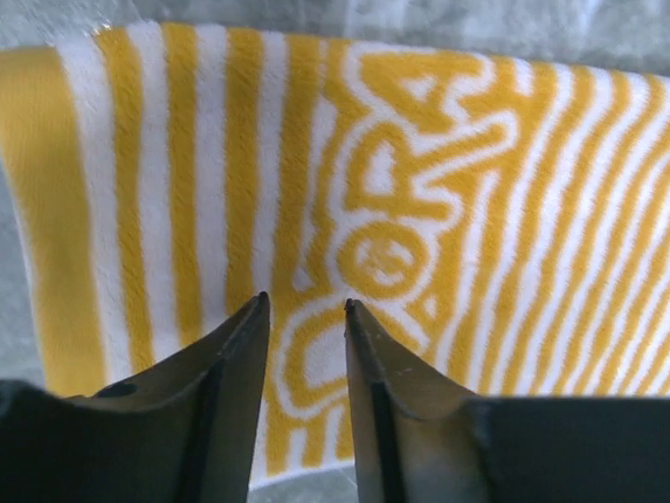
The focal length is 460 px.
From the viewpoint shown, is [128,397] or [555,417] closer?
[555,417]

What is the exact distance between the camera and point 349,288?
166mm

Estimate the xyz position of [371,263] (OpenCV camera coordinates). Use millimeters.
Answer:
(13, 4, 165)

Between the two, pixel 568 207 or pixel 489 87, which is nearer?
pixel 489 87

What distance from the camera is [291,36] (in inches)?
5.10

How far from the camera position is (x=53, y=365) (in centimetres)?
14.6

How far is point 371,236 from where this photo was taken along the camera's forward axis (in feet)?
0.53

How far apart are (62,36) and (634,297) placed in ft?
0.82

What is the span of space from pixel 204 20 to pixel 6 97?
0.06 m

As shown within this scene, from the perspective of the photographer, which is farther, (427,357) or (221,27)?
(427,357)

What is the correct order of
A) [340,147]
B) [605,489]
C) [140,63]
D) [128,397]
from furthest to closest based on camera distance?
[340,147]
[140,63]
[128,397]
[605,489]

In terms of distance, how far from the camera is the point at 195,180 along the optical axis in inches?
5.34

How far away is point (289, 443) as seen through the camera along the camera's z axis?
0.620 feet

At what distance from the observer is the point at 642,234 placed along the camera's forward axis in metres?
0.20

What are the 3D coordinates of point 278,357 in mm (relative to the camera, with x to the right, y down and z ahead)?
(-21, 39, 170)

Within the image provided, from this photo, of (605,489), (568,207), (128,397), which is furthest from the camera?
(568,207)

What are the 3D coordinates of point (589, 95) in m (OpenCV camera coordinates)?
(0.090, -0.055, 0.163)

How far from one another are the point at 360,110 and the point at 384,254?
0.05 meters

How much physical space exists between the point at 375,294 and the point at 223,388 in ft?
0.31

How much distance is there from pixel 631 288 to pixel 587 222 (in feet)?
0.18

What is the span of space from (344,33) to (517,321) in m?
0.14

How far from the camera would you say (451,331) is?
0.19m

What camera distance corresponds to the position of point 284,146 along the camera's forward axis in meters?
0.14
